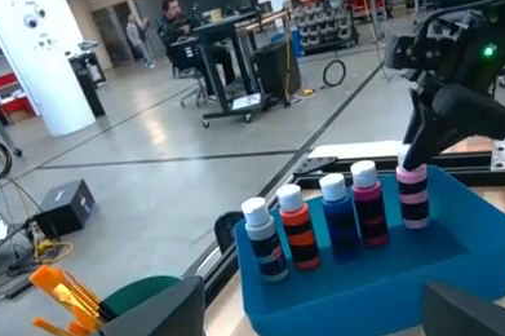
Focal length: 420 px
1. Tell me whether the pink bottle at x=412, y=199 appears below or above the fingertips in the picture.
Above.
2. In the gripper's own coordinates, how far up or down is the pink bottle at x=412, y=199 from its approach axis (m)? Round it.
0.08 m down.
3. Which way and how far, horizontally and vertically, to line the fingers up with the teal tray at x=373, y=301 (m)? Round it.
0.07 m to the right and 0.13 m down.
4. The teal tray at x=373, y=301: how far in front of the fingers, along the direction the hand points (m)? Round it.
About 0.22 m.
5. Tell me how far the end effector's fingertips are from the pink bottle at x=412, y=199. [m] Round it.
About 0.40 m.
